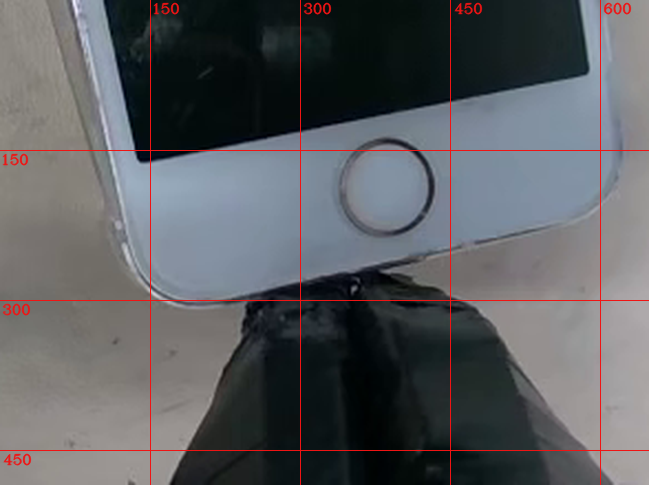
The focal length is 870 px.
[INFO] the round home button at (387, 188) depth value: 90 millimetres.
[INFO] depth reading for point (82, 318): 101 millimetres.
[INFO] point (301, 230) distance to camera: 88 millimetres.
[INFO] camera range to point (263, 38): 83 millimetres.
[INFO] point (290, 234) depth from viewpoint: 88 millimetres.
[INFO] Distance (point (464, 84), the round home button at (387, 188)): 13 millimetres.
